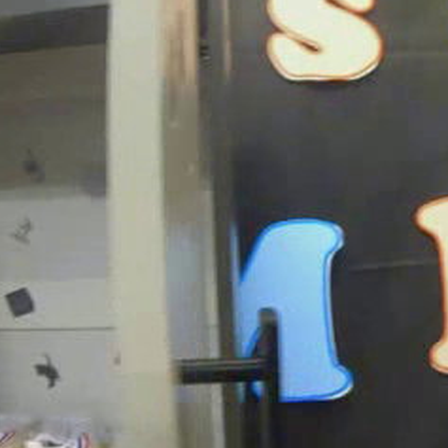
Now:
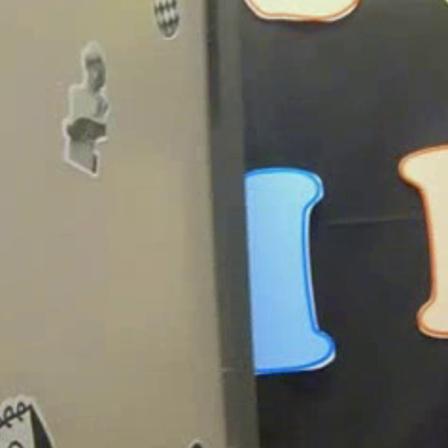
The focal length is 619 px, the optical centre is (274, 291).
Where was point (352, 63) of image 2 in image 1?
[374, 119]
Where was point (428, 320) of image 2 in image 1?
[440, 357]
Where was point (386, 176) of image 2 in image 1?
[404, 225]
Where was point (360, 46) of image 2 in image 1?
[381, 102]
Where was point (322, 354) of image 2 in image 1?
[340, 386]
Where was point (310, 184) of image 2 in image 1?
[332, 233]
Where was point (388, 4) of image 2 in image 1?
[409, 60]
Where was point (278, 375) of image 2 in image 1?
[300, 403]
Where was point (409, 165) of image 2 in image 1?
[425, 214]
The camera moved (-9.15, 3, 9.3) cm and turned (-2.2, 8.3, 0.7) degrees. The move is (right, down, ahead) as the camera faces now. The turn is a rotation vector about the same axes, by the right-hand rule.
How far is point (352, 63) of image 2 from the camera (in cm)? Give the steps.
Match in image 1: (374, 119)
Lens distortion: too large to triangulate
Depth by eye ≈ 81.0 cm
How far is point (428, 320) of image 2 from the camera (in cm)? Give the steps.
Match in image 1: (440, 357)
Lens distortion: too large to triangulate
Depth by eye ≈ 82.6 cm
